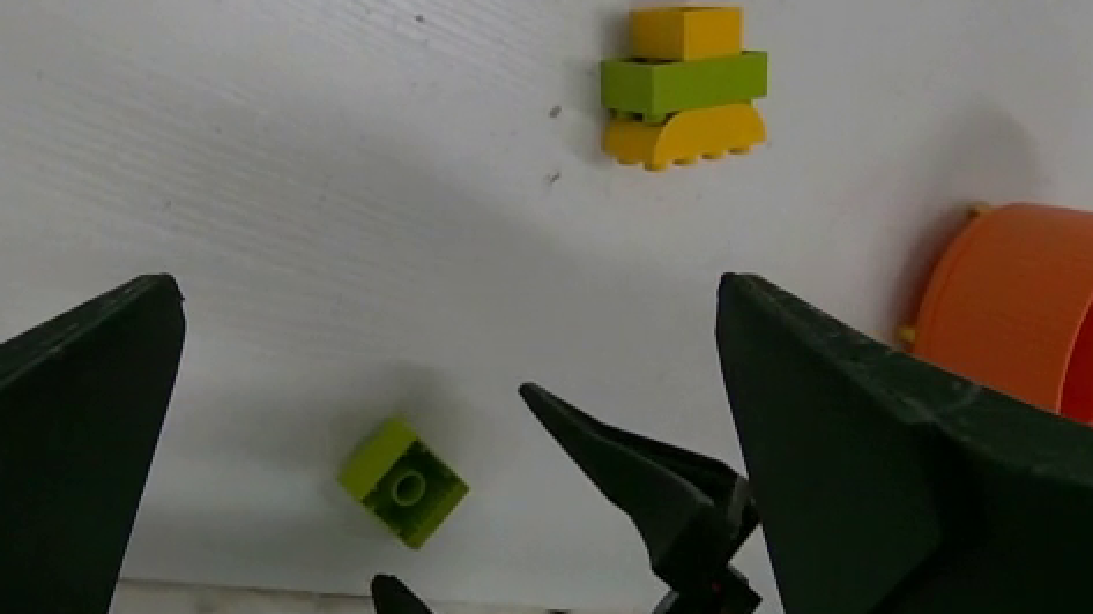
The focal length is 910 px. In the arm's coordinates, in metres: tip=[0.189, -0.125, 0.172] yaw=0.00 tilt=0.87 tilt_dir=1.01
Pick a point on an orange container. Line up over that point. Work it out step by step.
Orange container: at (1029, 315)
Spot straight below the gripper: (184, 169)
Offset right in the image ≈ 0.392 m
Offset up in the image ≈ -0.101 m
Image right, in the arm's axes = (cos(yaw), sin(yaw)) = (cos(0.00), sin(0.00)) = (1.000, 0.000)
Image up, in the arm's axes = (-sin(yaw), cos(yaw)) = (0.000, 1.000)
Move = offset right × image right + offset up × image up = 0.392 × (1.000, 0.000) + (-0.101) × (0.000, 1.000) = (0.392, -0.101) m
New position = tip + move = (0.189, -0.125) + (0.392, -0.101) = (0.581, -0.226) m
Length of the move = √(0.392² + (-0.101)²) = 0.405 m
Already lined up (within 0.02 m)? 0.405 ≥ 0.02, so no
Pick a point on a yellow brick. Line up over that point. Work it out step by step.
Yellow brick: at (680, 31)
Spot straight below the gripper: (184, 169)
Offset right in the image ≈ 0.183 m
Offset up in the image ≈ 0.041 m
Image right, in the arm's axes = (cos(yaw), sin(yaw)) = (cos(0.00), sin(0.00)) = (1.000, 0.000)
Image up, in the arm's axes = (-sin(yaw), cos(yaw)) = (0.000, 1.000)
Move = offset right × image right + offset up × image up = 0.183 × (1.000, 0.000) + 0.041 × (0.000, 1.000) = (0.183, 0.041) m
New position = tip + move = (0.189, -0.125) + (0.183, 0.041) = (0.372, -0.084) m
Length of the move = √(0.183² + 0.041²) = 0.188 m
Already lined up (within 0.02 m)? 0.188 ≥ 0.02, so no
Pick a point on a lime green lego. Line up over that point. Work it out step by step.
Lime green lego: at (391, 476)
Spot straight below the gripper: (184, 169)
Offset right in the image ≈ 0.063 m
Offset up in the image ≈ -0.118 m
Image right, in the arm's axes = (cos(yaw), sin(yaw)) = (cos(0.00), sin(0.00)) = (1.000, 0.000)
Image up, in the arm's axes = (-sin(yaw), cos(yaw)) = (0.000, 1.000)
Move = offset right × image right + offset up × image up = 0.063 × (1.000, 0.000) + (-0.118) × (0.000, 1.000) = (0.063, -0.118) m
New position = tip + move = (0.189, -0.125) + (0.063, -0.118) = (0.252, -0.243) m
Length of the move = √(0.063² + (-0.118)²) = 0.134 m
Already lined up (within 0.02 m)? 0.134 ≥ 0.02, so no
